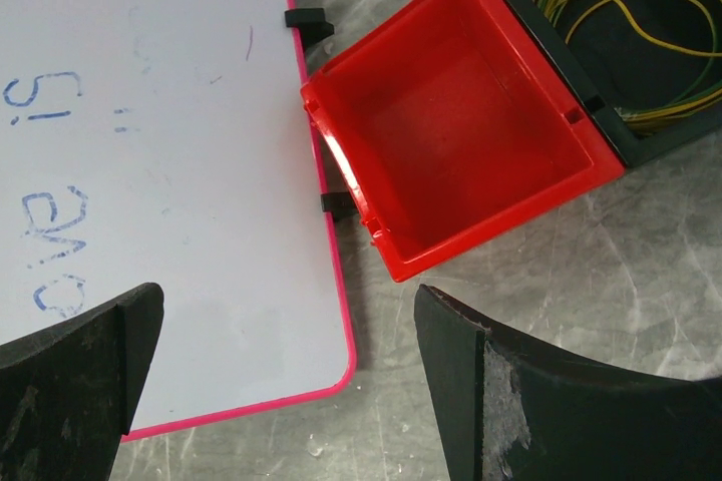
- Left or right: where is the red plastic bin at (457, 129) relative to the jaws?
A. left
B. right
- B
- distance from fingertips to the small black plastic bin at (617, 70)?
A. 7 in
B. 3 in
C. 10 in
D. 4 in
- C
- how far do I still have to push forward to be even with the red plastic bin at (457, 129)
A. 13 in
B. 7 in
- B
